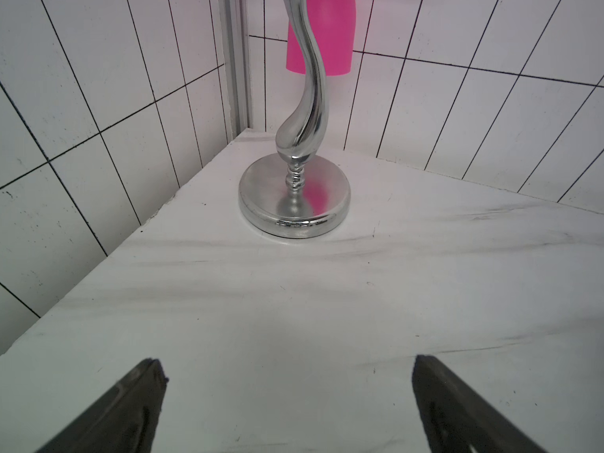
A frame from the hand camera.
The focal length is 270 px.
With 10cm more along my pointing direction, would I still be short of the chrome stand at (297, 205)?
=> yes
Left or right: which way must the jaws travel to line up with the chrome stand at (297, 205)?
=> right
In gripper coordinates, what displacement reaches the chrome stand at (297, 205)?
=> 2.4cm right, 4.3cm down, 22.3cm forward
